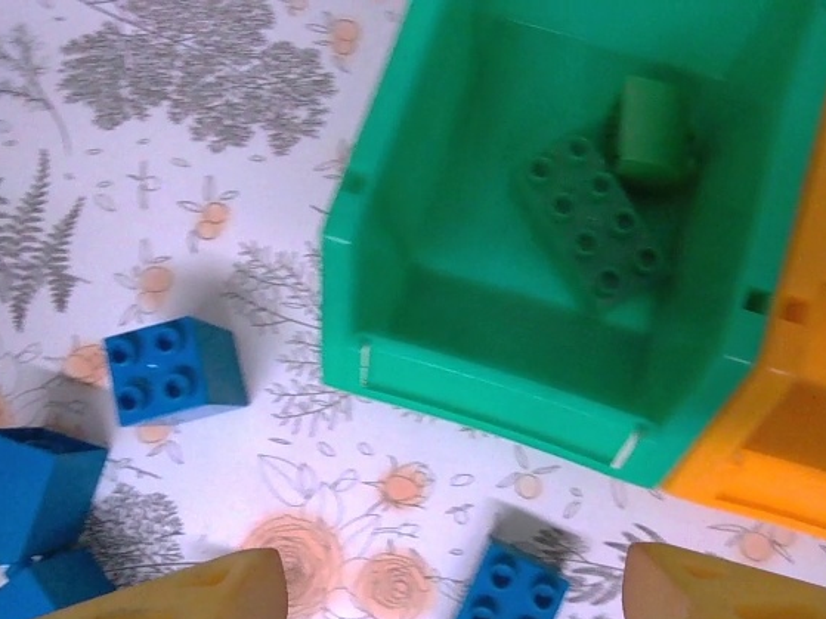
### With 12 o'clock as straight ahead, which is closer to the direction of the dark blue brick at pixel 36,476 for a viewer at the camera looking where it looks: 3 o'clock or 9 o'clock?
9 o'clock

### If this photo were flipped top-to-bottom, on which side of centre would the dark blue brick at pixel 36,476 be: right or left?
Left

